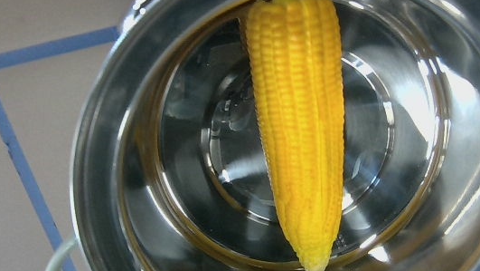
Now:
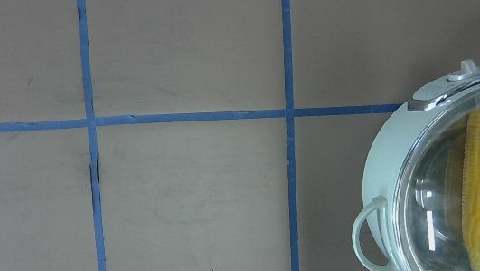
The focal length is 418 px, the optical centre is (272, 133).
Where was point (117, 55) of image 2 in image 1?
out of view
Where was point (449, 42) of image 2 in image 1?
out of view
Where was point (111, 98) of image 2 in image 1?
out of view
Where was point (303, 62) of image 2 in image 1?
out of view
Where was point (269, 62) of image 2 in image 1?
out of view
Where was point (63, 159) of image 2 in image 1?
out of view
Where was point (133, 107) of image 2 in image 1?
out of view
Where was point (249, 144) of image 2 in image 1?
out of view
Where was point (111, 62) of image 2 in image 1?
out of view
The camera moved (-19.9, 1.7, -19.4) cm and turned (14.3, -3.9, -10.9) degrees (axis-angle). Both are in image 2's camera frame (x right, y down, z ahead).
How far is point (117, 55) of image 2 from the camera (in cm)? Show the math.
Match in image 1: out of view, so can't triangulate
Depth by eye ~ 49.6 cm
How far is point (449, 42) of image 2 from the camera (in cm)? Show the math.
Match in image 1: out of view, so can't triangulate
Depth by eye ~ 49.6 cm
